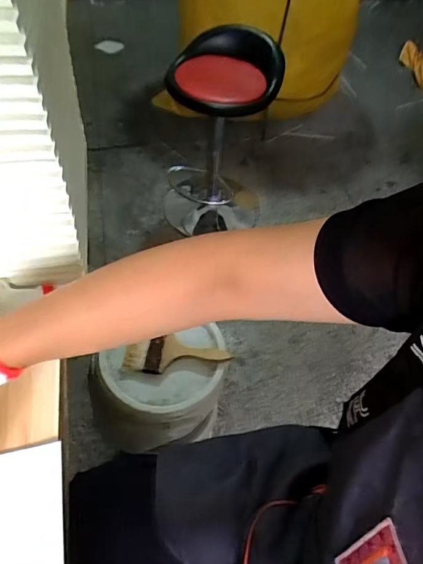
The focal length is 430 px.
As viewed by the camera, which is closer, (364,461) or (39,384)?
(364,461)

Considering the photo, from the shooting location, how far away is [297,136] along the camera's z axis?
219.7 cm

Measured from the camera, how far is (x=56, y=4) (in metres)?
0.529

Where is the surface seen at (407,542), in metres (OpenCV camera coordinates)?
(0.114, 0.151, 0.250)

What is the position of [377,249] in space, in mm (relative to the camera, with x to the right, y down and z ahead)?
(108, -21, 280)

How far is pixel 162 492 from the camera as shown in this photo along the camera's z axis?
46.5 centimetres

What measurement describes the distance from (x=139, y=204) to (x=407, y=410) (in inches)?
63.74

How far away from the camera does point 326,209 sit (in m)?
1.903

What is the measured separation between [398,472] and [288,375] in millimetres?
1112

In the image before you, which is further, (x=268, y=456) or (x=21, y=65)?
(x=268, y=456)

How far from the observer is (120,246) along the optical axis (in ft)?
5.388

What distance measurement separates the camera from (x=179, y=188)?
185.4cm

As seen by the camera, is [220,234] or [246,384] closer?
[220,234]

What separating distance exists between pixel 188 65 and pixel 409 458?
141.8 centimetres

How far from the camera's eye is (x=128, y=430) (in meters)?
0.818

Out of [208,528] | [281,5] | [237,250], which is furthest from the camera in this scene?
[281,5]

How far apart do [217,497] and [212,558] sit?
0.060m

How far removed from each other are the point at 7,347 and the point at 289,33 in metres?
1.723

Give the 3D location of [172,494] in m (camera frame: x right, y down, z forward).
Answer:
(-0.042, 0.229, 0.464)

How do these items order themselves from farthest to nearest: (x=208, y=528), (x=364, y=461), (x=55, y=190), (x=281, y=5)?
(x=281, y=5) → (x=208, y=528) → (x=55, y=190) → (x=364, y=461)

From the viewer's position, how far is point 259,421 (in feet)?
4.134

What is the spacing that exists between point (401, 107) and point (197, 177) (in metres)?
1.351

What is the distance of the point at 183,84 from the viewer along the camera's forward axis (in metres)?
1.337
